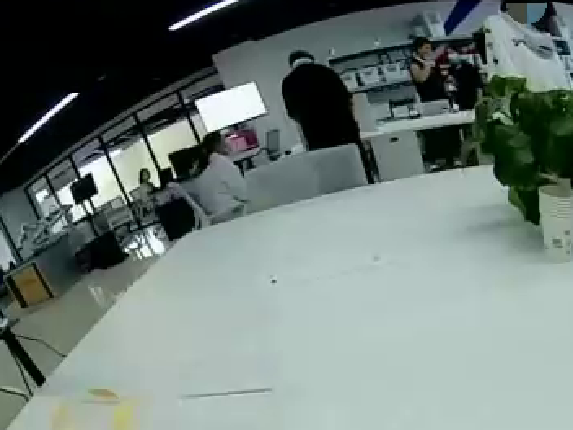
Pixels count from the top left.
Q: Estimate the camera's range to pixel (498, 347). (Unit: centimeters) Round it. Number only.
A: 34
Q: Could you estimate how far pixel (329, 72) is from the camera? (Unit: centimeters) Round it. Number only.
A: 224
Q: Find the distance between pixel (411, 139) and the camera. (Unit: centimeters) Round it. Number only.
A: 270
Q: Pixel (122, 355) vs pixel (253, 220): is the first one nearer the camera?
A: Yes.
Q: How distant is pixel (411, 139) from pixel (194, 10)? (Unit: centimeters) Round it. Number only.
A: 258
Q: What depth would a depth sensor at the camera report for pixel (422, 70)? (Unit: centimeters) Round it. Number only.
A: 363
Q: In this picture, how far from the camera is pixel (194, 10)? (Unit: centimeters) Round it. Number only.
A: 323
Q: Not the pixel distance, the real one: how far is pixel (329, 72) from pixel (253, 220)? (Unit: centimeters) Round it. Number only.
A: 152
